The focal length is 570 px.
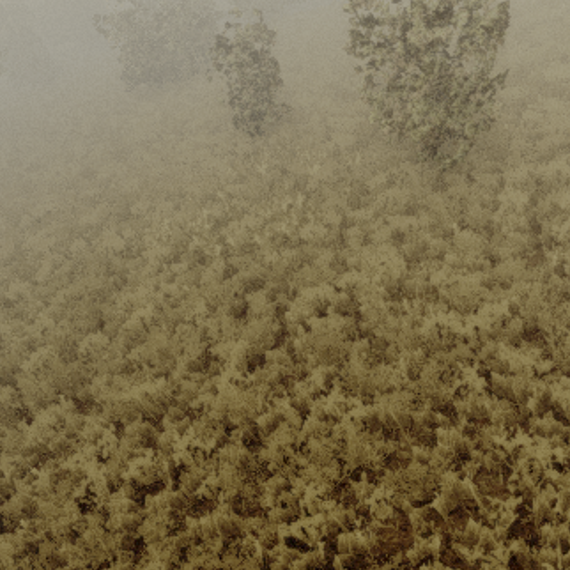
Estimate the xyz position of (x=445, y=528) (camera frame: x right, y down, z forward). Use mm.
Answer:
(1598, 2464, 5788)

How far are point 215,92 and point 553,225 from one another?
17.6 metres

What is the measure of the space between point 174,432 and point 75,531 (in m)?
1.72

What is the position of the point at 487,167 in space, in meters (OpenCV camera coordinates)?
(3.85, -2.25, 11.21)

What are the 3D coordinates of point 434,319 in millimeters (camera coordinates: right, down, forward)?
(1957, 468, 7652)

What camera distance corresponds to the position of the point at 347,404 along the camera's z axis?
711 centimetres

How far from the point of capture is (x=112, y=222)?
557 inches

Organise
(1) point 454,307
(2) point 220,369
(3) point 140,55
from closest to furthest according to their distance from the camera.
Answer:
(2) point 220,369
(1) point 454,307
(3) point 140,55

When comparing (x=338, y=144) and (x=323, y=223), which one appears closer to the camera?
(x=323, y=223)

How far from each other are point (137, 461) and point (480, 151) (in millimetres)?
8789

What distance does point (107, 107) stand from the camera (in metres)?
27.1

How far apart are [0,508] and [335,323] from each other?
5196 millimetres

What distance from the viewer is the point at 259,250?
11051 mm

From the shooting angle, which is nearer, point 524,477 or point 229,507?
point 524,477

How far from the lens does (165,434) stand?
765 centimetres

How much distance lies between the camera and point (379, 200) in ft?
36.4

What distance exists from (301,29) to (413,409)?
24428 mm

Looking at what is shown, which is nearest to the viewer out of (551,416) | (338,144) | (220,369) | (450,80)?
(551,416)

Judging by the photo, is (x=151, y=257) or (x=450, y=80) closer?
(x=450, y=80)

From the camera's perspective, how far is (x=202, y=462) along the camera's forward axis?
716cm

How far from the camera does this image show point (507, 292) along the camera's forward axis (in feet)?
25.8
